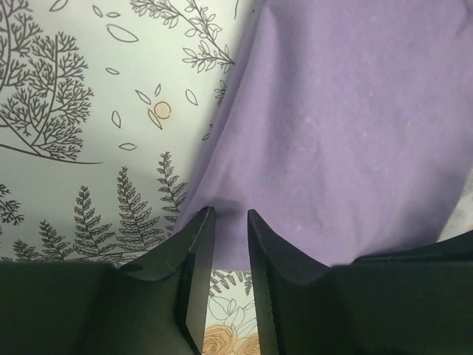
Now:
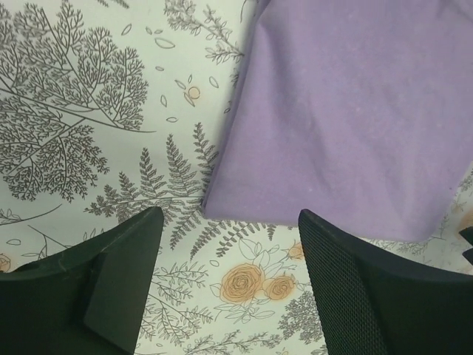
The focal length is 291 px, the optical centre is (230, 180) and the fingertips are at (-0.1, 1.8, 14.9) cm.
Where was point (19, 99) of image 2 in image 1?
out of view
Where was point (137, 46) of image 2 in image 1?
[77, 33]
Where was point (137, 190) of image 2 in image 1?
[70, 246]
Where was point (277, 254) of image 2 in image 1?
[253, 309]
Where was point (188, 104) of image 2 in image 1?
[154, 126]
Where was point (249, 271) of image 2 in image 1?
[219, 334]
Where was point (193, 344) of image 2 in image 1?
out of view
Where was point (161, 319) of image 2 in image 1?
out of view
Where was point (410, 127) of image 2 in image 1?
[411, 158]
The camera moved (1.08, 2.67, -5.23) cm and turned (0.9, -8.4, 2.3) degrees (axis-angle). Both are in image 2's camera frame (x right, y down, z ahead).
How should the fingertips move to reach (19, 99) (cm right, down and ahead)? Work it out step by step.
Same point in image 1: out of view, so can't triangulate
Depth by eye ≈ 15.0 cm
Right of the camera ≈ -11.1 cm
Down from the camera ≈ -4.2 cm
Offset = (right, down, depth) − fingertips = (-11.1, -4.2, 15.0) − (-0.1, 1.8, 14.9) = (-11.0, -6.0, 0.1) cm
If I closed now, would that point be between the fingertips? no
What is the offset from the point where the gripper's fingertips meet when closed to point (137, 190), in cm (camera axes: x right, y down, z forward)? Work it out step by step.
Same point in image 1: (70, 246)
Lens distortion: small
Without the rotation = (70, 246) rotated by (-0.9, 8.4, -2.3) degrees = (124, 252)
Parallax in y = 252 − 190 = 62 px
Pixels from centre = 252 − 180 = 72 px
Depth = (focal length × move down − pixels from centre × move ahead) / parallax = (291 × 2.67 − 72 × (-5.23)) / 62 = (776.97 − (-376.56)) / 62 = 1153.53 / 62 = 18.6 cm
Right of the camera = (x − centre x) × depth / focal length = (137 − 230) × 18.6 / 291 = -5.9 cm
Down from the camera = (y − centre y) × depth / focal length = (190 − 180) × 18.6 / 291 = 0.6 cm
Offset = (right, down, depth) − fingertips = (-5.9, 0.6, 18.6) − (-0.1, 1.8, 14.9) = (-5.8, -1.2, 3.7) cm
If I closed now, would that point be between the fingertips? no
